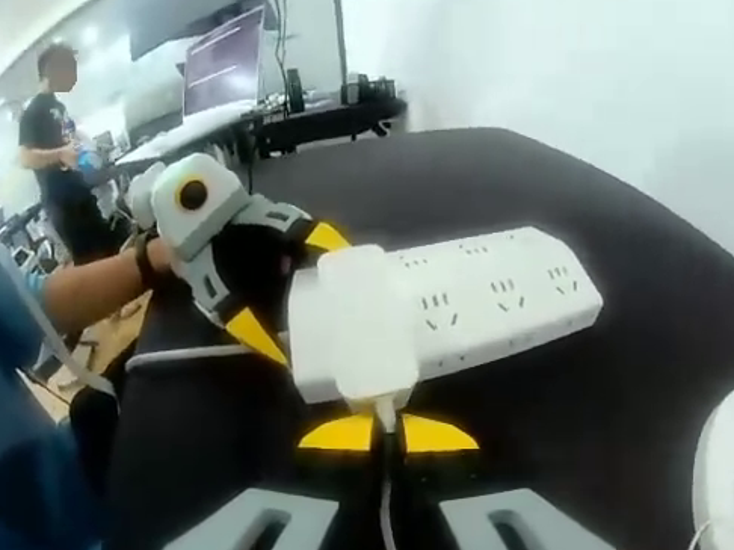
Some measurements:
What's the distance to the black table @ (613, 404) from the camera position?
Depth: 13.5 cm.
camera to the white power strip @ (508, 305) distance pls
Its depth is about 17.6 cm.
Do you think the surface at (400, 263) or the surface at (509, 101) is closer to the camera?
The surface at (400, 263) is nearer.
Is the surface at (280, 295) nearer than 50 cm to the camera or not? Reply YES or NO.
YES
